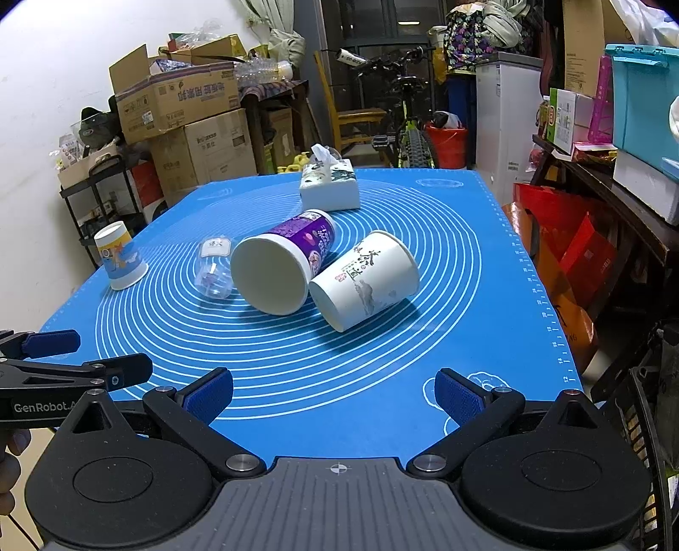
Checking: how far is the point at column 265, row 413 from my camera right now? The camera is 218 mm from the point at column 265, row 413.
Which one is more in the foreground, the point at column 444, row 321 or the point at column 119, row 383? Going with the point at column 119, row 383.
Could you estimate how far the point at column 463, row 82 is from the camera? The point at column 463, row 82 sits about 1630 mm away.
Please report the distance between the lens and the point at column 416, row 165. 777 mm from the camera.
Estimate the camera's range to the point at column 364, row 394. 224 mm from the camera.
